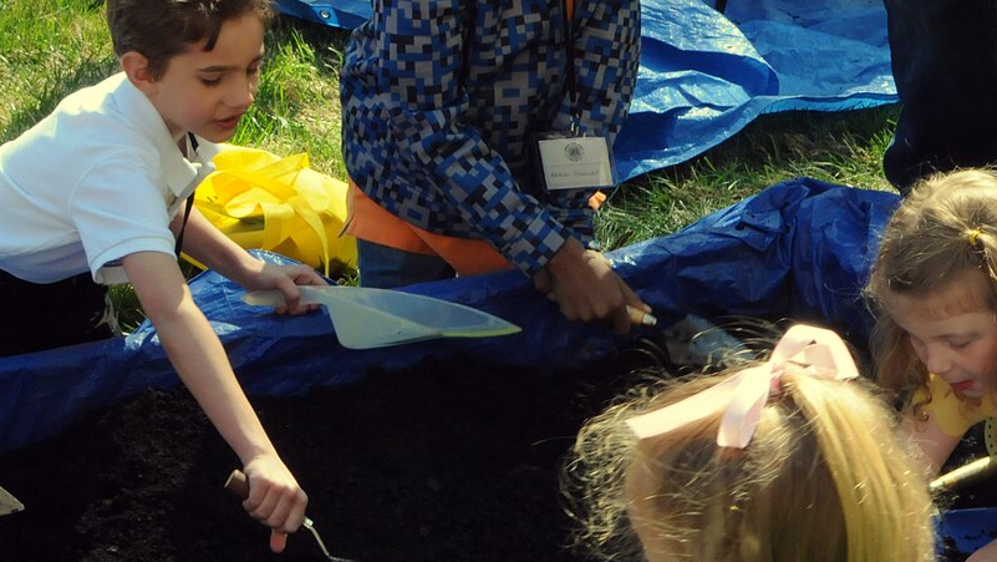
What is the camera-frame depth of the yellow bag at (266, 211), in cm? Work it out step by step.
Opposite edges: (195, 194), (355, 247)
Real size parallel to the image plane ≈ 31.4 cm
Size in the image = √((355 − 195)² + (247 − 194)²) = 169 px
Focal length ≈ 1680 px
Depth = focal length × real size ÷ size in the image = 1680 × 31.4 ÷ 169 = 312.1 cm
